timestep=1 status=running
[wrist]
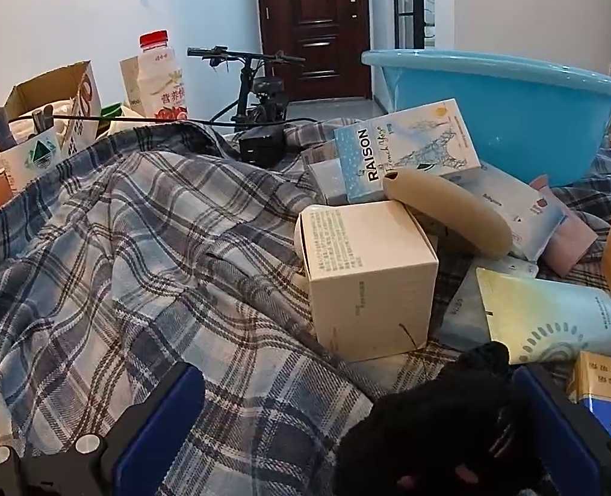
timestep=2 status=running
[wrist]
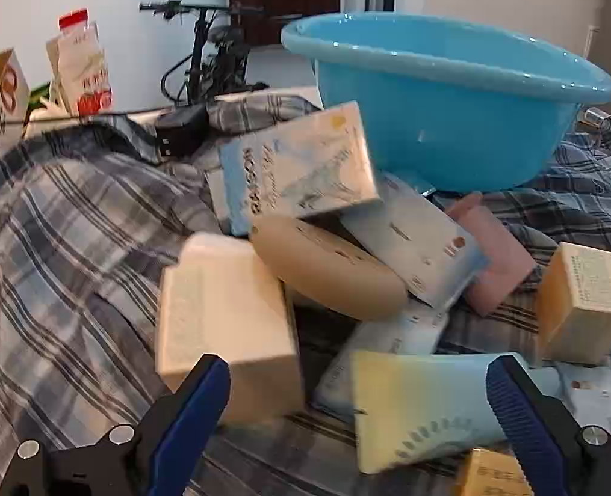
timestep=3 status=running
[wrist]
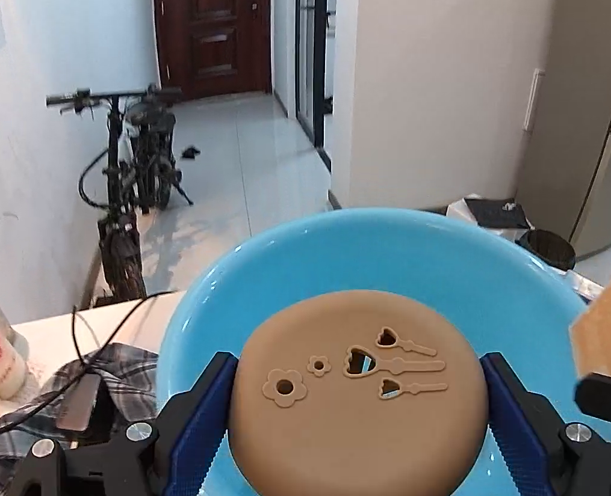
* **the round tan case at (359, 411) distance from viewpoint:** 91 millimetres.
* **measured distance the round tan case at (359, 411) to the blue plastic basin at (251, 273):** 207 millimetres.
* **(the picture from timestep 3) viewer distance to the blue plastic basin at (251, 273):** 289 millimetres.
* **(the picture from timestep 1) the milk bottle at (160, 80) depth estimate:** 430 millimetres.
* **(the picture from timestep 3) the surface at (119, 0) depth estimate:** 1911 millimetres.
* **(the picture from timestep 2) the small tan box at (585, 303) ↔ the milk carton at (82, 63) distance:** 531 millimetres.
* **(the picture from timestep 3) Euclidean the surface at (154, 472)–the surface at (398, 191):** 1697 millimetres.
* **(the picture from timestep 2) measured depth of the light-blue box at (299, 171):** 196 millimetres.
